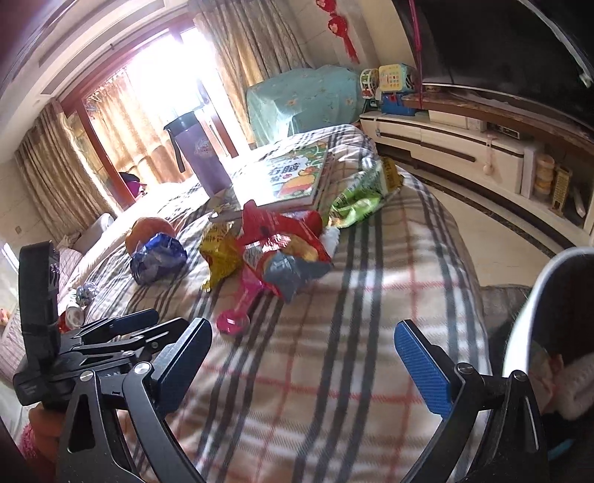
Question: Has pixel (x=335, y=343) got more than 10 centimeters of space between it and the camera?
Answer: Yep.

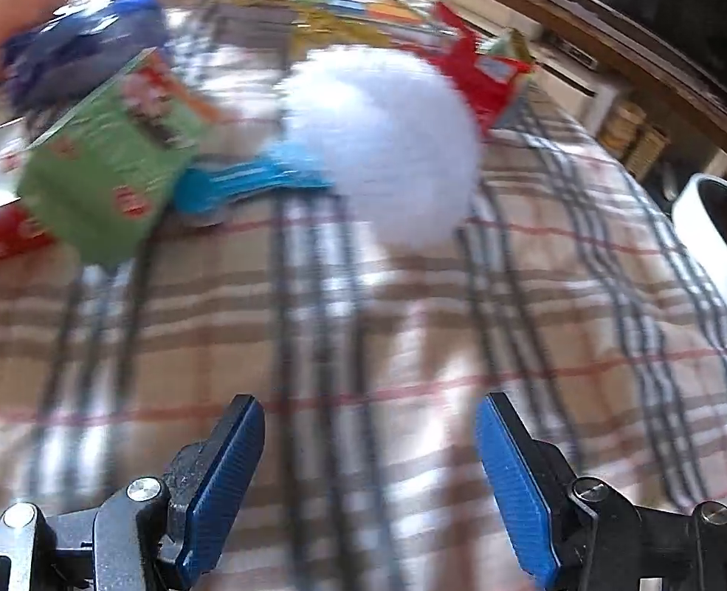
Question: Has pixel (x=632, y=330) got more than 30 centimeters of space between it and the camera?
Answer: Nope.

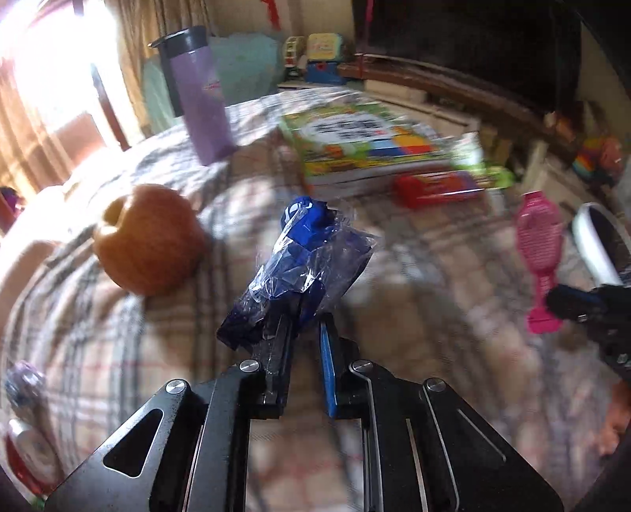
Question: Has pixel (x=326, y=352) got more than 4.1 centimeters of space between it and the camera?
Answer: Yep.

